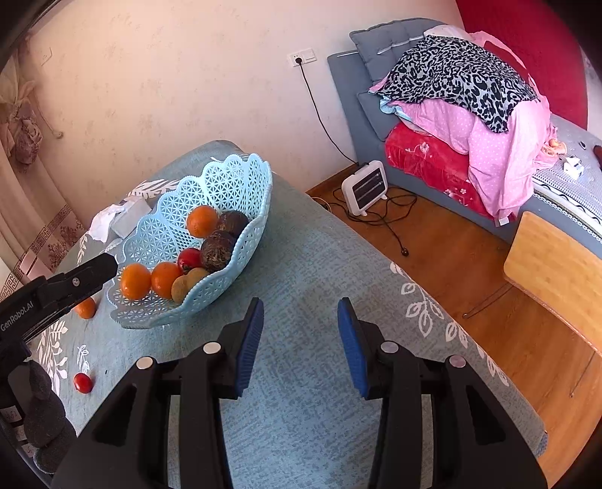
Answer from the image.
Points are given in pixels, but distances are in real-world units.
d(the point at (412,185), the point at (365,79)): 0.727 metres.
the point at (256,398) distance from lens: 0.115 metres.
camera-to-point at (163,157) distance: 0.967 metres.
depth reading for the point at (133,208): 0.379 metres.
